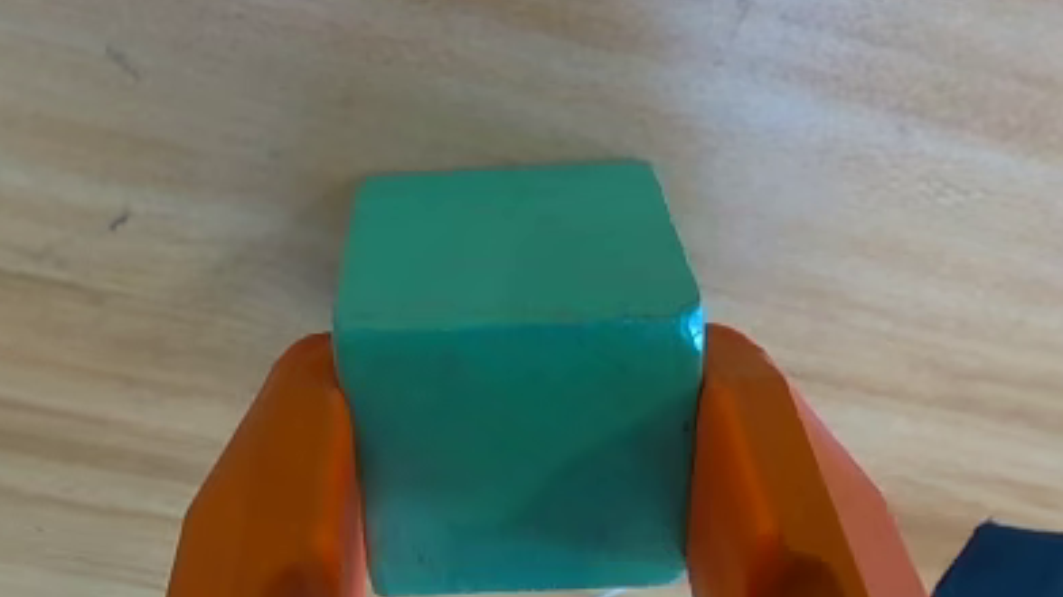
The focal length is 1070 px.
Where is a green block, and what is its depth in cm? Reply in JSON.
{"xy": [516, 321], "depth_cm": 12.1}
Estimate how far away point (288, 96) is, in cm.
14.4
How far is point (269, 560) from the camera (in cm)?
10.3
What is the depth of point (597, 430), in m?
0.128
